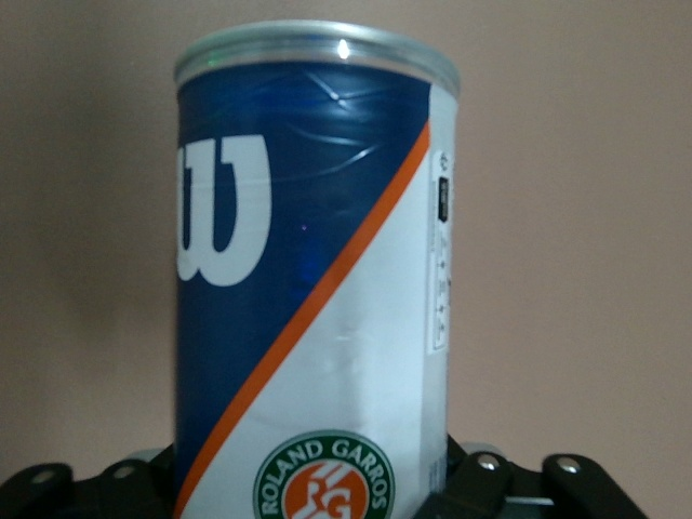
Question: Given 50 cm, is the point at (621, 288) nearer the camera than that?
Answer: yes

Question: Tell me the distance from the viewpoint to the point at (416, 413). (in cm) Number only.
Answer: 9

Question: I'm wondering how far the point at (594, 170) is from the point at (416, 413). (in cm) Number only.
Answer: 25

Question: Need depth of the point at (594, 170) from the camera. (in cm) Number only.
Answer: 27

